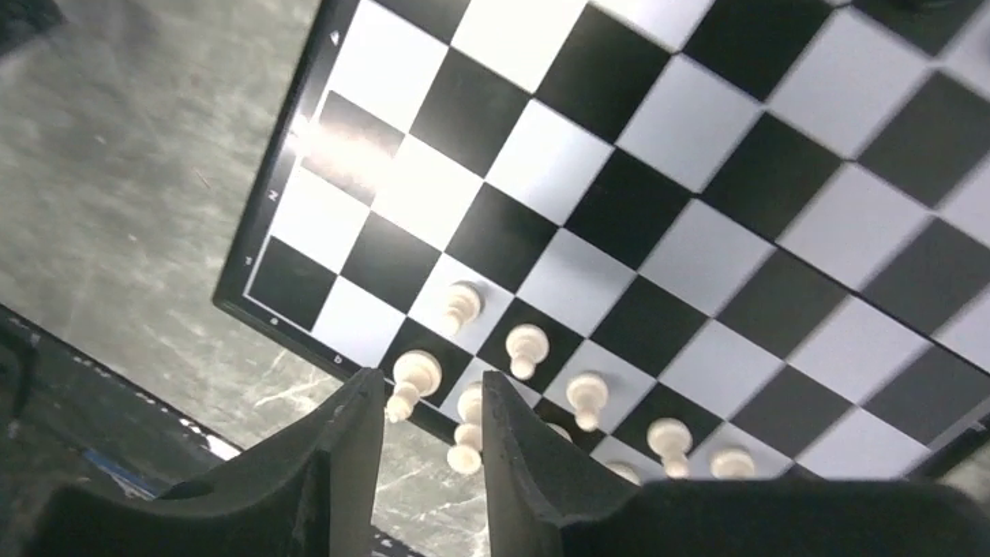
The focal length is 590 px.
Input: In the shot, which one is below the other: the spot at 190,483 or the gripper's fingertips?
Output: the spot at 190,483
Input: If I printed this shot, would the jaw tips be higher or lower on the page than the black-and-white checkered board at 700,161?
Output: lower
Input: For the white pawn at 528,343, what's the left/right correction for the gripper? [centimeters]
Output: right: 3.4
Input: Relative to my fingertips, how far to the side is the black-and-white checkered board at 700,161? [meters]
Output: right: 0.085
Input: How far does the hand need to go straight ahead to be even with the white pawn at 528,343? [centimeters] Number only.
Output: 5.1
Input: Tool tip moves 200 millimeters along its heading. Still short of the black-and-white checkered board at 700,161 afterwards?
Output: no
